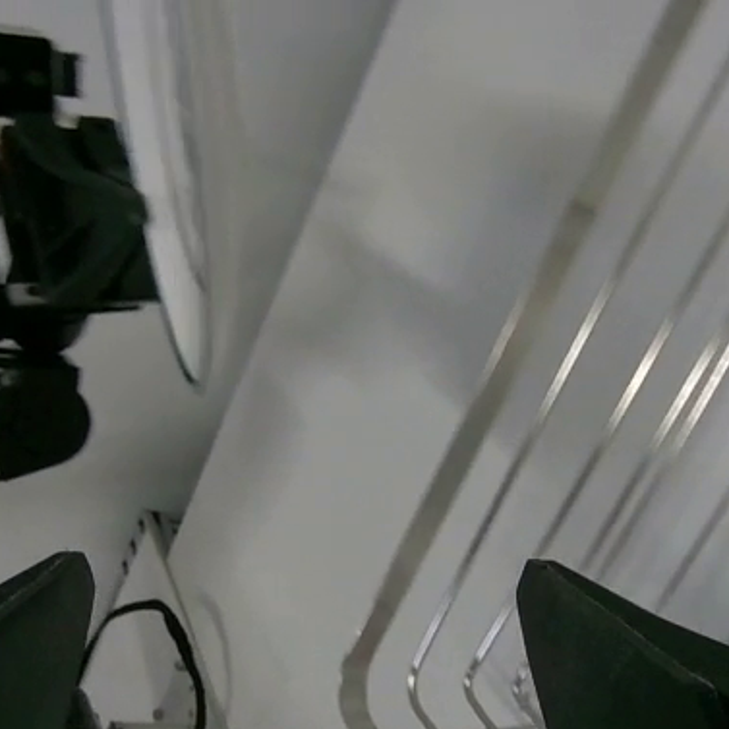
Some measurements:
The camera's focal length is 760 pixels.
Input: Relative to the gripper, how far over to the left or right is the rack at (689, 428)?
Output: 16.6 cm to the right
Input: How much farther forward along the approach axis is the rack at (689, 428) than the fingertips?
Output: 14.5 cm
